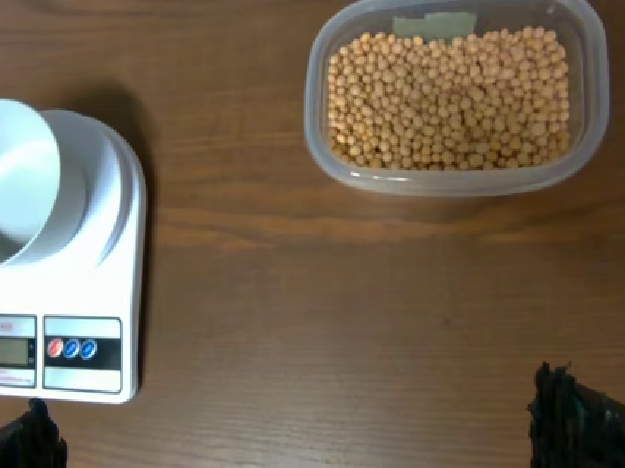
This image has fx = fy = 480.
Horizontally speaking, does the display need to move left or right to be in the middle of the image?
right
Would the gripper's fingertips need to travel 14 cm or less in a straight line to reach the scale at 47,312? Return a boolean.
False
